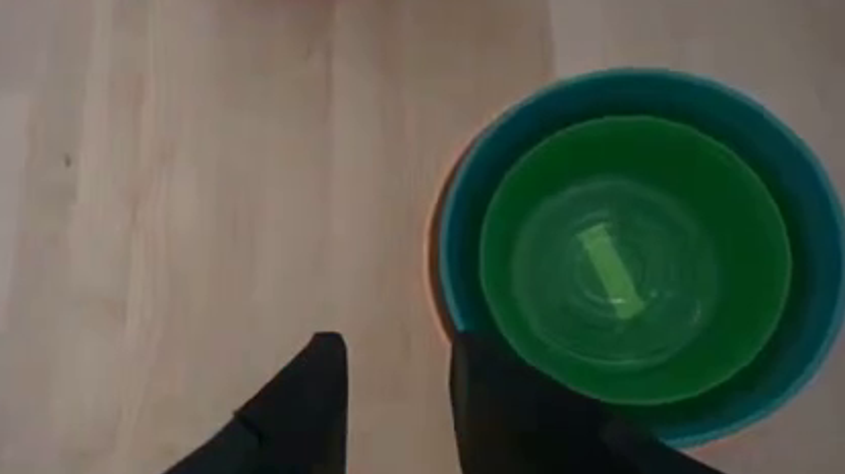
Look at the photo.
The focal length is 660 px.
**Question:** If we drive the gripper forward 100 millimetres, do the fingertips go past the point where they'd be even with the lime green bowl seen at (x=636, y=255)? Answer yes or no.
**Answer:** No

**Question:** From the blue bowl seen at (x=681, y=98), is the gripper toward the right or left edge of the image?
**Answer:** Left

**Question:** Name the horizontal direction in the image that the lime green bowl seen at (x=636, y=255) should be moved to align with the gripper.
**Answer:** Left

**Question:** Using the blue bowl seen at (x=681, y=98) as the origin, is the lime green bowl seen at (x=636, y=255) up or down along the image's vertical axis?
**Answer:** Down

